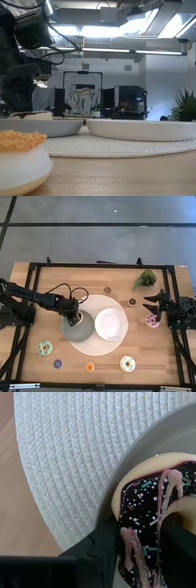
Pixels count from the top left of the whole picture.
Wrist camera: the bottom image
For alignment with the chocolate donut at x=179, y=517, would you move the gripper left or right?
right
